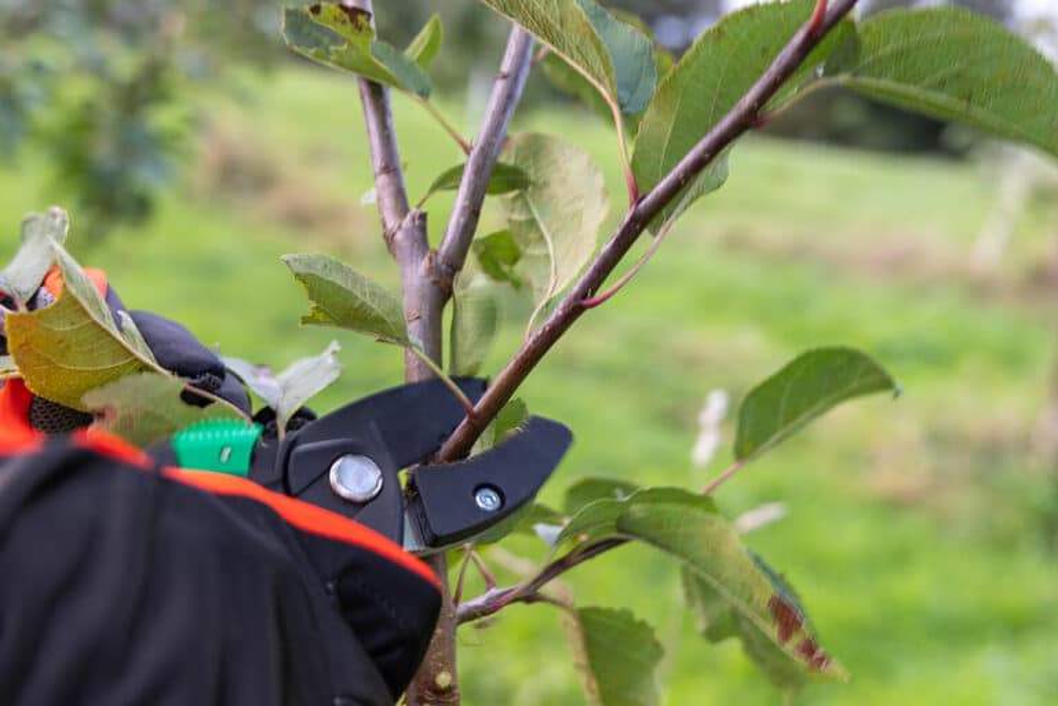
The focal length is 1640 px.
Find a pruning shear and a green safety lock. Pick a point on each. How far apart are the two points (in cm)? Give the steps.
Pruning shear: pixel (387, 447), depth ≈ 40.3 cm
Green safety lock: pixel (216, 446), depth ≈ 37.4 cm
Gap across the image ≈ 3.7 cm
Depth gap = 40.3 - 37.4 = 2.9 cm
Distance = √(gap across the image² + depth gap²) = √(3.7² + 2.9²) = 4.7 cm
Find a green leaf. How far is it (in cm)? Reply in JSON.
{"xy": [726, 575], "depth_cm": 40.8}
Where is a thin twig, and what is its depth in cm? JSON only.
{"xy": [484, 160], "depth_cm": 46.4}
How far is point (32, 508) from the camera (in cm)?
31.7
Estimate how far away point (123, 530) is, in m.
0.318
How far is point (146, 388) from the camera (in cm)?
38.5
